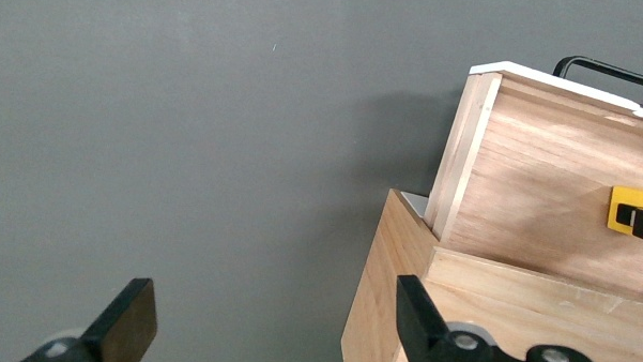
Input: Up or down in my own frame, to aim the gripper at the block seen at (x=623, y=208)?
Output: down
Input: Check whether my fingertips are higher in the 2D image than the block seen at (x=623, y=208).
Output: no
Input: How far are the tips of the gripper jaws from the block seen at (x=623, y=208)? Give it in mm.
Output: around 449 millimeters
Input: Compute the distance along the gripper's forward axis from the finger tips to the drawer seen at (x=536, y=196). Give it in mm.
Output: around 301 millimeters
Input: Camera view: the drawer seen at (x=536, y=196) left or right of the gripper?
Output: right
